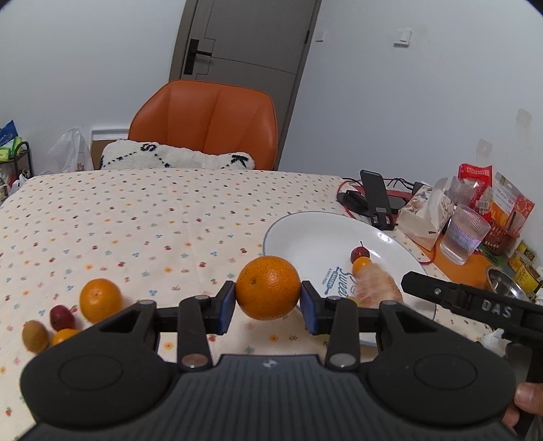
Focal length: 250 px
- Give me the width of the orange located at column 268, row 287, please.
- 3.7 cm.
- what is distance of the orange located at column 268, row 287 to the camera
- 13.5 cm.
